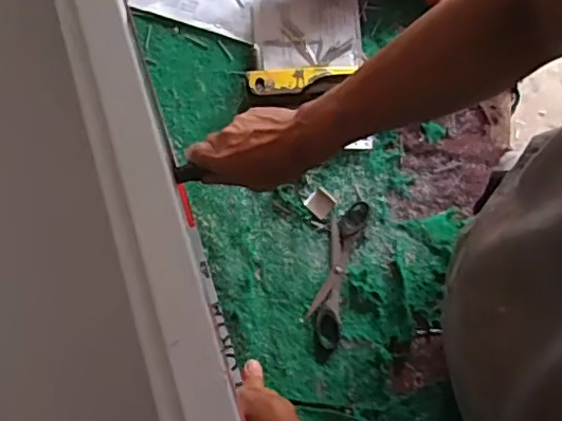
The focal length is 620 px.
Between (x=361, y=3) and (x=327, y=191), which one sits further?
(x=361, y=3)

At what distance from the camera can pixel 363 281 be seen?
0.708m

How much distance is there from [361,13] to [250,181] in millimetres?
346

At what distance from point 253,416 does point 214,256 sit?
0.681 feet

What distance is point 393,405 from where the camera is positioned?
0.668 m

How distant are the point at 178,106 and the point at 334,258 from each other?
0.274m

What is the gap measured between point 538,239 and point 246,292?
0.412 m

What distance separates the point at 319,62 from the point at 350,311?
325mm

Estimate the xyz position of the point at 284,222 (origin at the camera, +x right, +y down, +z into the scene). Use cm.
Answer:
(0.4, 1.4, 72.7)

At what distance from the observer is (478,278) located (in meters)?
0.427

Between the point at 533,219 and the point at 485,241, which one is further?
the point at 485,241

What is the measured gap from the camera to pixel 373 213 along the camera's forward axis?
738mm

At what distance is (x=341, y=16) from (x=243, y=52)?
0.463 ft

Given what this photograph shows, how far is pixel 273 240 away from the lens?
72.5 centimetres

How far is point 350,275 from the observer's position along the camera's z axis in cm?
71.0

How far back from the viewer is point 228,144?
1.973ft

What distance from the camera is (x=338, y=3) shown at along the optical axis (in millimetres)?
837

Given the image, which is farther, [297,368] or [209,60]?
[209,60]

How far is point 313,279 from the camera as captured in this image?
0.713 metres

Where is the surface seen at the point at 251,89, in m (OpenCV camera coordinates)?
(-0.037, -0.149, 0.763)

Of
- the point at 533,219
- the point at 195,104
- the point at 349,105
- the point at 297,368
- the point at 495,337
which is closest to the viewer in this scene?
the point at 533,219

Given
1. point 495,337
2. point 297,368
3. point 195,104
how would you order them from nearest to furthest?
point 495,337 < point 297,368 < point 195,104

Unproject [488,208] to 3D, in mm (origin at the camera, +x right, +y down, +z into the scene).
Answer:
(155, -1, 467)
